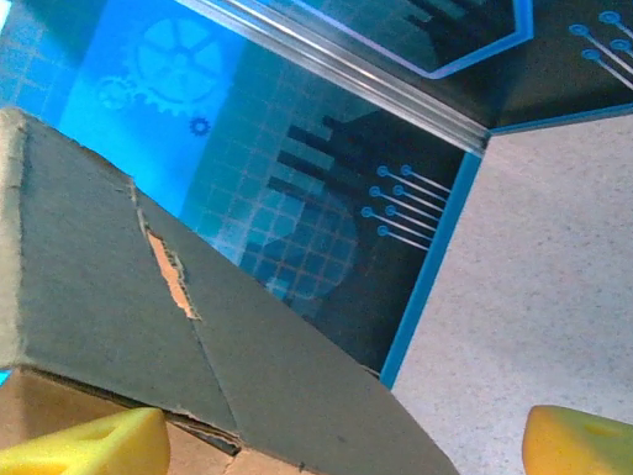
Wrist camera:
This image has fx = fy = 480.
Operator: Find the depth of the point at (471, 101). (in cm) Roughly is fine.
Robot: 74
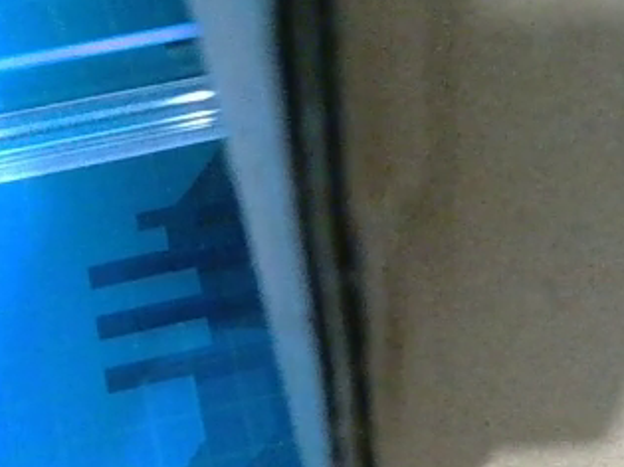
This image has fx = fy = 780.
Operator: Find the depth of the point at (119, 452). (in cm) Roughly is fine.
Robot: 58
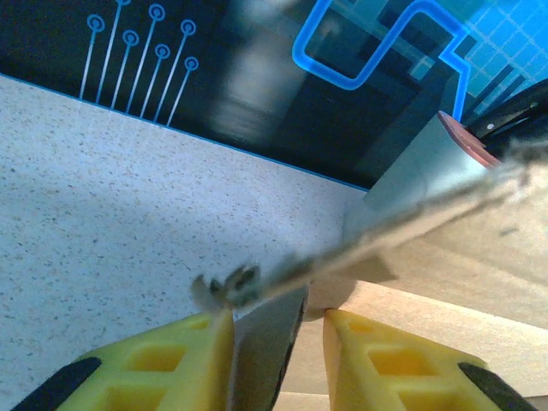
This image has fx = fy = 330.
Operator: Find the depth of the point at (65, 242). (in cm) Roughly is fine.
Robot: 27
